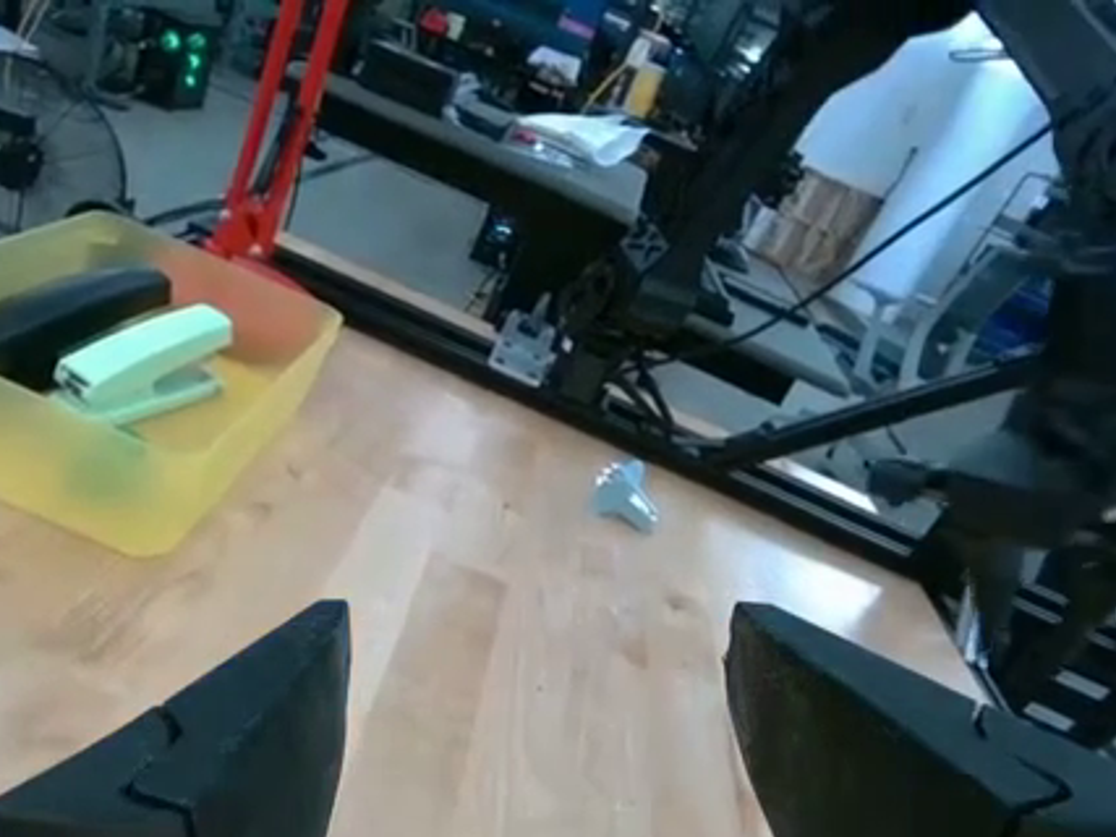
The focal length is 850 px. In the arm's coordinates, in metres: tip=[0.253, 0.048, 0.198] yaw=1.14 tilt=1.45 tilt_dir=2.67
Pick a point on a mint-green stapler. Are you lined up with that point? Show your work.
Mint-green stapler: at (137, 375)
Where the gripper would land if it went straight down: below the image
Gap right in the image: about -0.147 m
Gap up in the image: about 0.373 m
Image right, in the arm's axes = (cos(yaw), sin(yaw)) = (cos(1.14), sin(1.14)) = (0.418, 0.909)
Image up, in the arm's axes = (-sin(yaw), cos(yaw)) = (-0.909, 0.418)
Move = gap right * image right + gap up * image up = -0.147 * (0.418, 0.909) + 0.373 * (-0.909, 0.418) = (-0.401, 0.022) m
New position = tip + move = (0.253, 0.048) + (-0.401, 0.022) = (-0.148, 0.070) m
Length of the move = sqrt((-0.401)^2 + 0.022^2) = 0.402 m
Lined up (within 0.02 m)? 0.402 >= 0.02, so no
